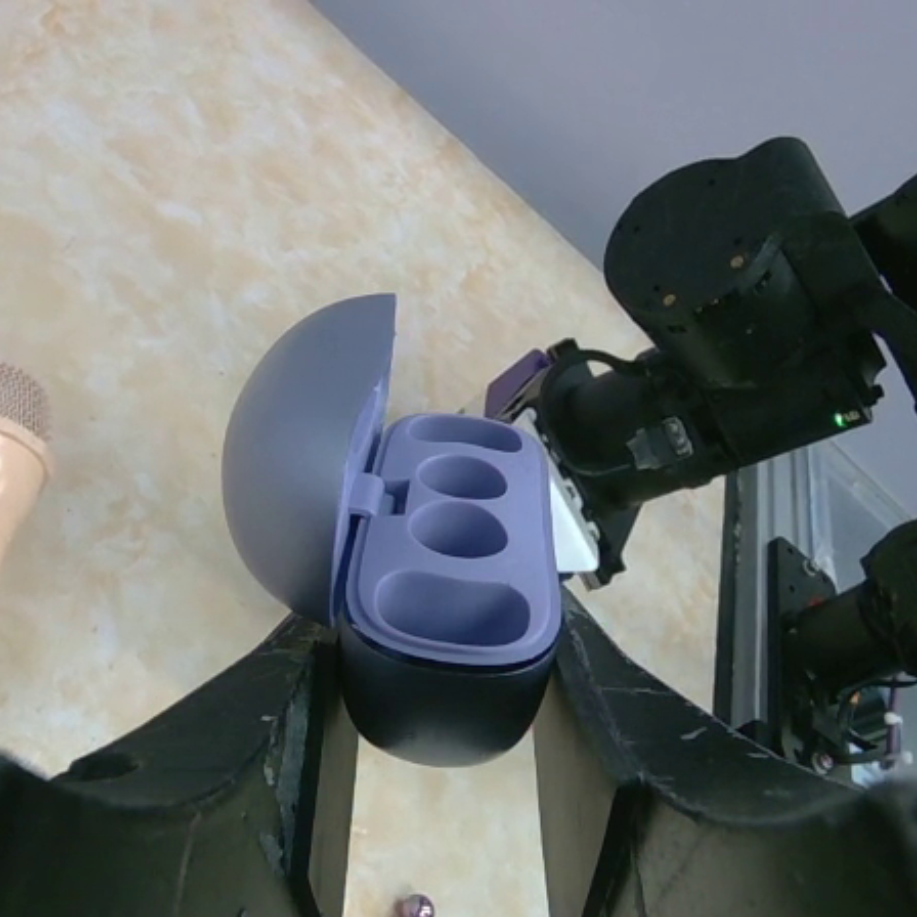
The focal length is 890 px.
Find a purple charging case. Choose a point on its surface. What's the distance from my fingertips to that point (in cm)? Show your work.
Where the fingertips would meet: at (442, 606), depth ≈ 14.9 cm
Purple charging case: at (387, 516), depth ≈ 12.1 cm
Ahead = object depth - fingertip depth = 12.1 - 14.9 = -2.8 cm
Right of the fingertips ≈ -0.7 cm
Down from the fingertips ≈ -1.6 cm
Distance = √(ahead² + right² + down²) = √((-2.8)² + (-0.7)² + (-1.6)²) = 3.3 cm
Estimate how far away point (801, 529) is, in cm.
72.3
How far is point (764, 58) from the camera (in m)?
0.664
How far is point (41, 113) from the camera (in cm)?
43.4
